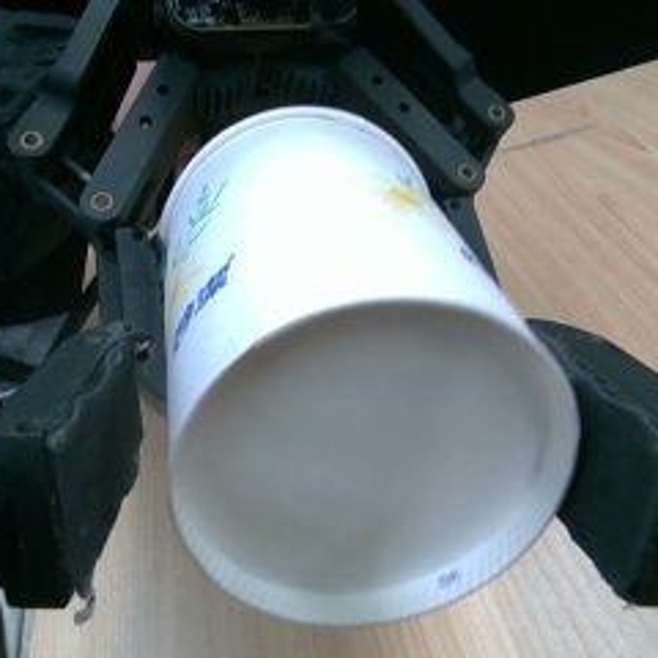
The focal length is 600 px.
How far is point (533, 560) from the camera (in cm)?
21.9
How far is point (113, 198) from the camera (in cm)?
13.2
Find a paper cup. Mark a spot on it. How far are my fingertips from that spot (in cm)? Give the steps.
Where the fingertips would meet: pixel (325, 363), depth ≈ 11.2 cm
Paper cup: pixel (374, 418), depth ≈ 8.0 cm
Forward = object depth − fingertip depth = 8.0 − 11.2 = -3.2 cm
Right of the fingertips ≈ 0.4 cm
Down from the fingertips ≈ 0.5 cm
Straight-line distance = √(forward² + right² + down²) = √((-3.2)² + 0.4² + 0.5²) = 3.3 cm
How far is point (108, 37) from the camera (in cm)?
15.4
